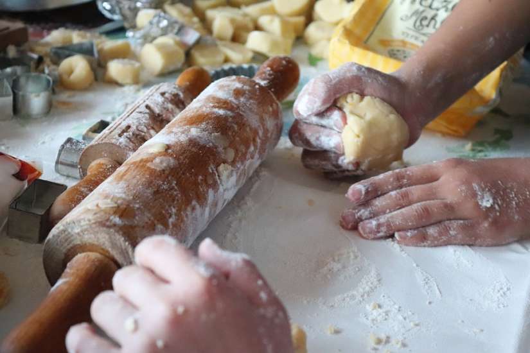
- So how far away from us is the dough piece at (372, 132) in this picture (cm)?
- 78.1 centimetres.
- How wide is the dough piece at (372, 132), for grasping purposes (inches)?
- 2.7 inches.
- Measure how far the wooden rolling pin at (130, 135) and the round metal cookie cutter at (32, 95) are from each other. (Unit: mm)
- 163 millimetres.
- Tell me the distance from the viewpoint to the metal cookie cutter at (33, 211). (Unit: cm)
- 71.8 centimetres.
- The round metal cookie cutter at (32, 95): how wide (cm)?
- 4.3 centimetres.
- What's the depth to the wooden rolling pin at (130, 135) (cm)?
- 78.2 centimetres.
